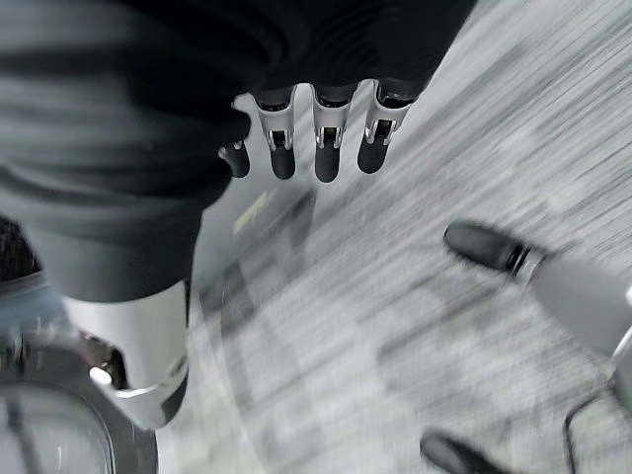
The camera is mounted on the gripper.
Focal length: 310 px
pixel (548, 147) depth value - 50.0cm.
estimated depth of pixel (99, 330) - 6.4cm.
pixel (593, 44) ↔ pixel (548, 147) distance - 16.7cm.
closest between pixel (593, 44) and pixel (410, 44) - Pixel (410, 44).
